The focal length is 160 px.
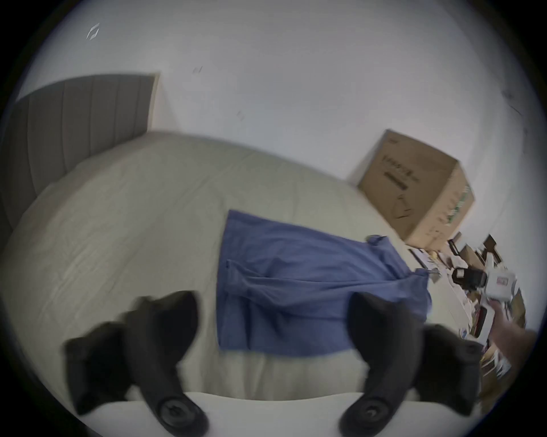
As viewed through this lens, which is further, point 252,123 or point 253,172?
point 252,123

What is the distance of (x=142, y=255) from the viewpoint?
0.682 feet

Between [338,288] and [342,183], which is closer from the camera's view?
[338,288]

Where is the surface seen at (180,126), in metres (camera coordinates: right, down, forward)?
(-0.571, -0.566, 0.774)

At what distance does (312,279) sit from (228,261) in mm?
163

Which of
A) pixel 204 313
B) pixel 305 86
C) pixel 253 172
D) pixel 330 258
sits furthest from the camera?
pixel 305 86

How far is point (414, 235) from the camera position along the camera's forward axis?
59.7 cm

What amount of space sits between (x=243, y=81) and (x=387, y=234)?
1.059m

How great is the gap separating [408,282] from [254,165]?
2.343 feet

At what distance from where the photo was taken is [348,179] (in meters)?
1.075

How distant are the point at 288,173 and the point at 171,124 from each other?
0.794 metres

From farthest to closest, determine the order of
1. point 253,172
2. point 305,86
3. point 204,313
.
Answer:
point 305,86 → point 253,172 → point 204,313

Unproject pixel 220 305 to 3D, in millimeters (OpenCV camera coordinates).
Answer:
(-78, 125, 204)

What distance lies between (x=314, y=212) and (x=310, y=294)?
0.299 metres

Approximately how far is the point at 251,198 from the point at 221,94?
0.720 meters

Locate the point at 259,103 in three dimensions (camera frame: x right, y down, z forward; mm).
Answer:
(-82, -642, 749)

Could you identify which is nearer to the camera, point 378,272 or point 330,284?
point 330,284

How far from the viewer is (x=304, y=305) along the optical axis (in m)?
0.241

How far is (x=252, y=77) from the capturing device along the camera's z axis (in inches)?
25.50

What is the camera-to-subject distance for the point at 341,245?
0.414 m

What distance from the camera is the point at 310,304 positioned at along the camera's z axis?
0.800 feet

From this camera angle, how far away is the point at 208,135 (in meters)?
0.839

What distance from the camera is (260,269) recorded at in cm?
27.5
